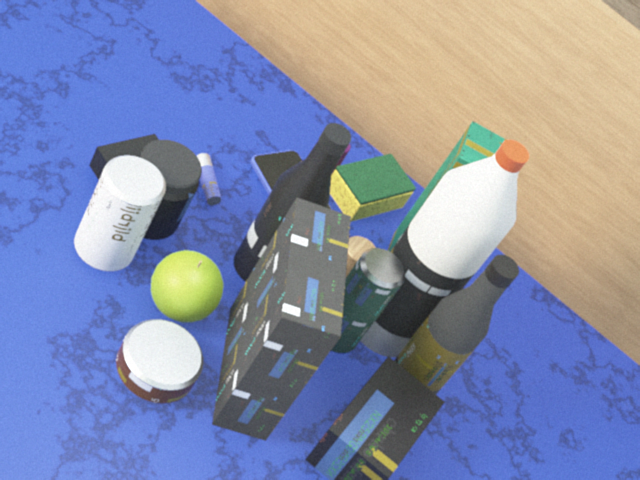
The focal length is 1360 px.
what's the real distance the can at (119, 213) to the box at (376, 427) 34 cm
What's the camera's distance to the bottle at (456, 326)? 140 cm
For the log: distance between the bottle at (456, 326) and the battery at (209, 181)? 36 cm
